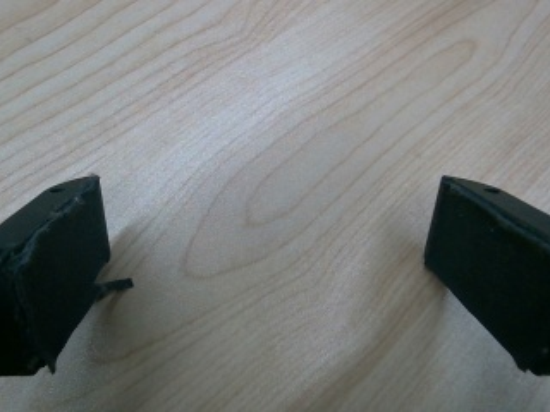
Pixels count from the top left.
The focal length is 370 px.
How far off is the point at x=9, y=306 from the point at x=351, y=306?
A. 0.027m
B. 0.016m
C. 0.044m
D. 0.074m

D.

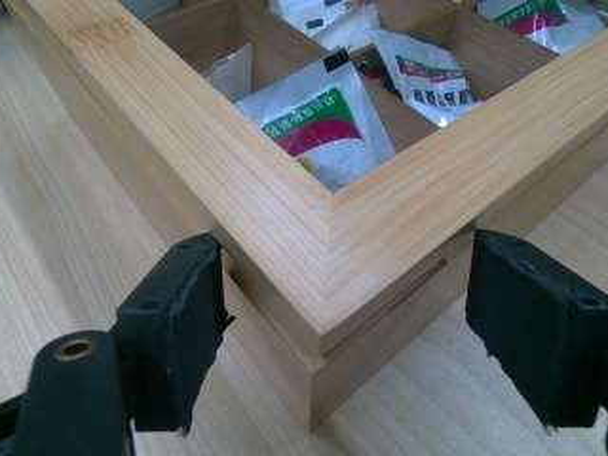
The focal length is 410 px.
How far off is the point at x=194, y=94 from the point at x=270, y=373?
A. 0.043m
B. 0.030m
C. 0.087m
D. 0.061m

C.

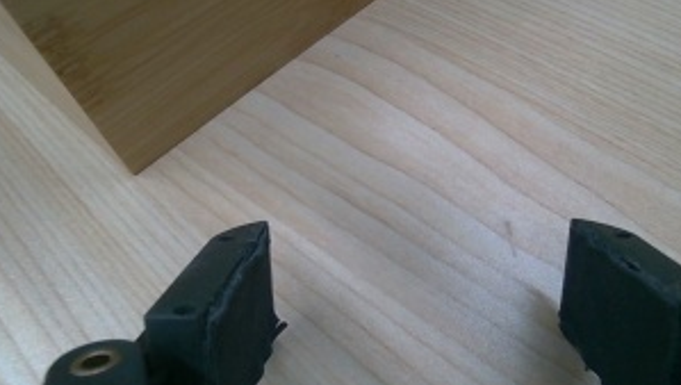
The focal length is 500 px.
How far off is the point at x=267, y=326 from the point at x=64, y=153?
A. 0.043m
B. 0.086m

B.

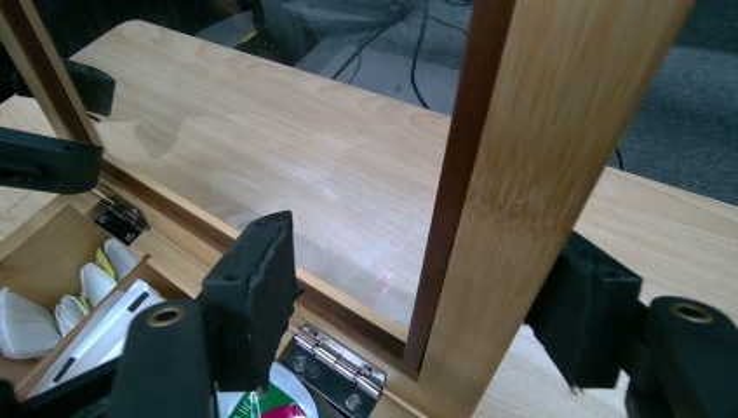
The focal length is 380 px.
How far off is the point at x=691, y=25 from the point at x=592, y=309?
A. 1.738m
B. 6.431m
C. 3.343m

A.

